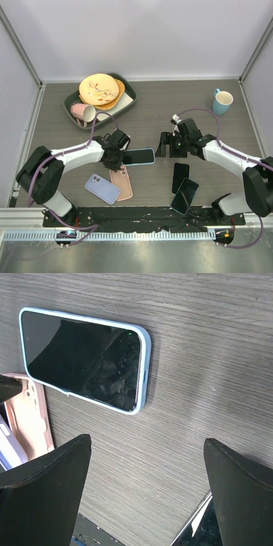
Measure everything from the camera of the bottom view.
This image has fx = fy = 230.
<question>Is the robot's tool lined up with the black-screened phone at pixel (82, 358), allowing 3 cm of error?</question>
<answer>no</answer>
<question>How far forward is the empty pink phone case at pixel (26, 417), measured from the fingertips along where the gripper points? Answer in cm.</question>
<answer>11</answer>
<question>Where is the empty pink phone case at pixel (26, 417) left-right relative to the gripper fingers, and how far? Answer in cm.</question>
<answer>left: 16</answer>
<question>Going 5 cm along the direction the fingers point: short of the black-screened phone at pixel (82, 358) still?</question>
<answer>yes</answer>
